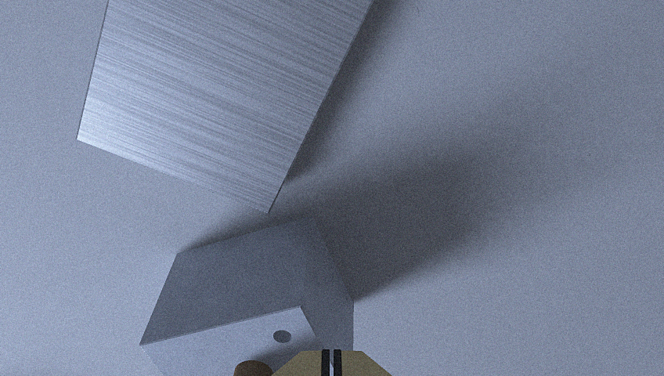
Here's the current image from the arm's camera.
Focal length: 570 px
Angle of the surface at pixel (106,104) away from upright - 90°
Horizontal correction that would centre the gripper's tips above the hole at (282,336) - 0.08 metres
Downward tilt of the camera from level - 57°
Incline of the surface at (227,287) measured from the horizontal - 90°
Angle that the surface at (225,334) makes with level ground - 0°
